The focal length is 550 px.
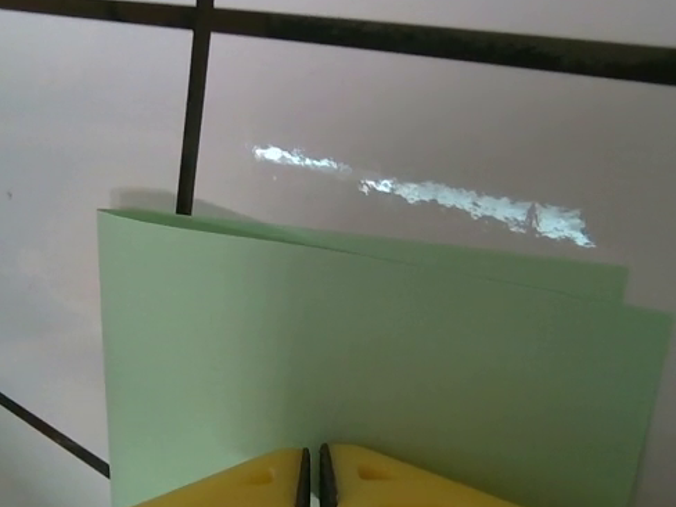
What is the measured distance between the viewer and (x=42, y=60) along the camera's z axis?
0.113m

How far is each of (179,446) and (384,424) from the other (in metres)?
0.048

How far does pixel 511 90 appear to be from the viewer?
7.2 centimetres

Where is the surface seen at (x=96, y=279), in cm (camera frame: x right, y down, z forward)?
(-5.2, 0.6, 11.5)

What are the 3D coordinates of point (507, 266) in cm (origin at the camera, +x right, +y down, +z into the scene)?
(2.3, 0.2, 7.5)

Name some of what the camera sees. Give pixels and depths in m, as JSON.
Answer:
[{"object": "folded paper", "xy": [374, 351], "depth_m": 0.086}]

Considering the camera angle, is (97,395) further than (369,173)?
Yes

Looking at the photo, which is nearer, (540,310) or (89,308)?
(540,310)

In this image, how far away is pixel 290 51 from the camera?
0.085 m

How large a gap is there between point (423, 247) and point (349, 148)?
18 mm

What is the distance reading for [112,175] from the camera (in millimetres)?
108

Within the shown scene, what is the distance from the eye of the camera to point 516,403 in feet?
0.252

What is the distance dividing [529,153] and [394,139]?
19 mm

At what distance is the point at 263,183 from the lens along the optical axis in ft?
0.299

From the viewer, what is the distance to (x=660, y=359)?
2.68 inches

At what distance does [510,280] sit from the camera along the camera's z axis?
75 millimetres

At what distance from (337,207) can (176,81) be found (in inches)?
1.52

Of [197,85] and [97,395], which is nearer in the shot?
[197,85]
